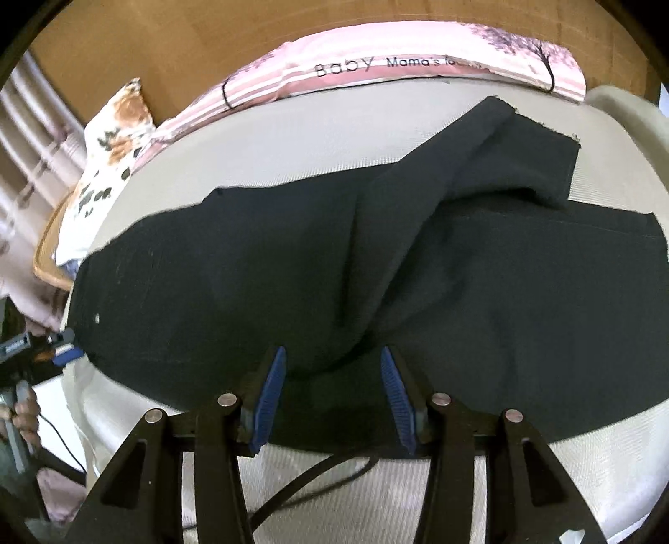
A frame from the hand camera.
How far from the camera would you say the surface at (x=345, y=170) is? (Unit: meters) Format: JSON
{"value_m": 0.224}

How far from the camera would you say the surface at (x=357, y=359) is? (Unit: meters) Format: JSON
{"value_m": 0.148}

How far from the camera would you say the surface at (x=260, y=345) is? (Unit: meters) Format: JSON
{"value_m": 0.167}

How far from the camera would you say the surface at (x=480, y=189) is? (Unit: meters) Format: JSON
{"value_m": 0.161}

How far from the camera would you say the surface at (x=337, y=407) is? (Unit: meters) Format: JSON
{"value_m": 0.138}

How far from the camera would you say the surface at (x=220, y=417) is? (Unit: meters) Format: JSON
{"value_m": 0.067}

